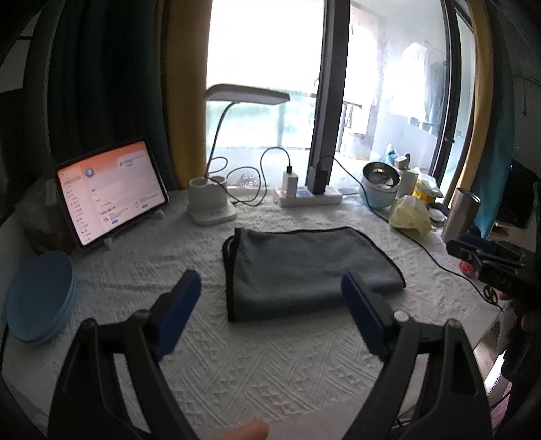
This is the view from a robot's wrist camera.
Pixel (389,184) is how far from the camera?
523 millimeters, roughly.
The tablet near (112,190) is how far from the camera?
338 millimeters, roughly.
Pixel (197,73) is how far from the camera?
359 millimeters, roughly.
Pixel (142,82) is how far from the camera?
315 millimeters, roughly.
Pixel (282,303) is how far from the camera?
253 millimeters, roughly.
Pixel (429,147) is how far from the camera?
894 millimeters, roughly.
